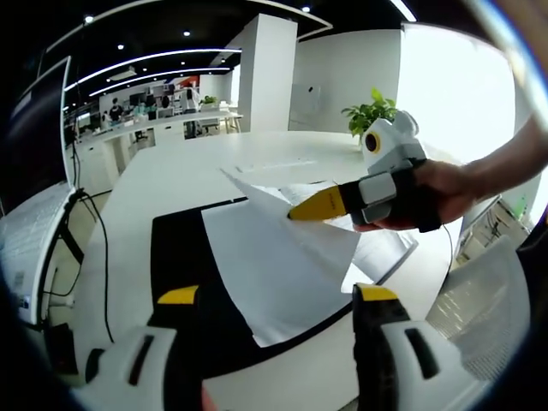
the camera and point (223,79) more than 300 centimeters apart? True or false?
true

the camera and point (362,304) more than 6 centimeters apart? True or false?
true

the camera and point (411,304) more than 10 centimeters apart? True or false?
true

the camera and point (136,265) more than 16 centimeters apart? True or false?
true

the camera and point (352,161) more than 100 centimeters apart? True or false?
false

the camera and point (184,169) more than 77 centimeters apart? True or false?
false

